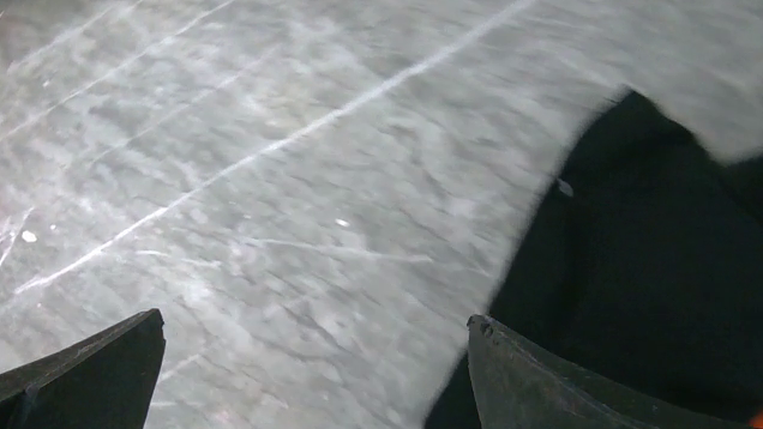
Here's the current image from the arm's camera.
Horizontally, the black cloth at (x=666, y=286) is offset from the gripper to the right.
